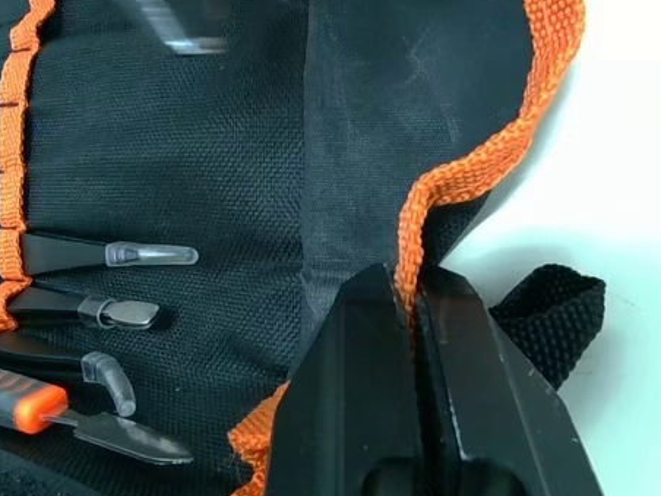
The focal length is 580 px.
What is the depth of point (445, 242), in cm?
10.0
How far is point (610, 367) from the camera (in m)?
0.093
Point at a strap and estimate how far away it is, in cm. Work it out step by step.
Location: (554, 312)
Opposite edges: (526, 277), (589, 346)
Size in the image = √((589 − 526)² + (346 − 277)²) = 93 px
Actual size ≈ 1.4 cm
Depth = focal length × actual size ÷ size in the image = 580 × 1.4 ÷ 93 = 8.7 cm
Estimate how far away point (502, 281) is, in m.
0.101
